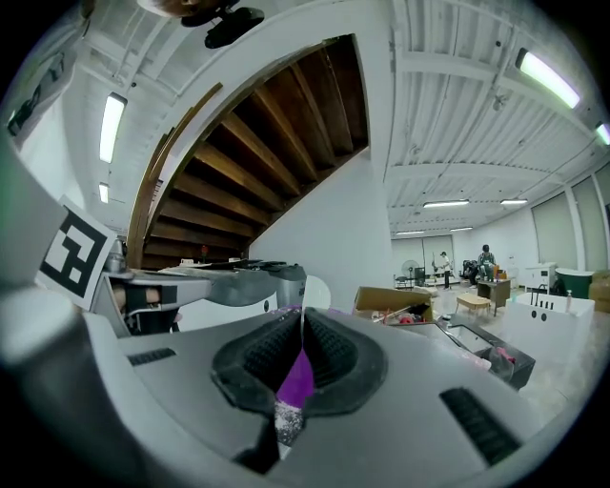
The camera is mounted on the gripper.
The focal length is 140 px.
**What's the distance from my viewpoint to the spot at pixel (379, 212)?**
Roughly 147cm.

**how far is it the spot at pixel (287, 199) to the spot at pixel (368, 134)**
Close to 121cm.

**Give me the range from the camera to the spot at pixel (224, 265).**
About 61cm from the camera.

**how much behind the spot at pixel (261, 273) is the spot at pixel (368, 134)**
Depth difference is 66cm.

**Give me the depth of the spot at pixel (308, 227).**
Depth: 168cm.

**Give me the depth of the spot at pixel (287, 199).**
About 176cm from the camera.

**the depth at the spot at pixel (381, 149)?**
I'd say 137cm.

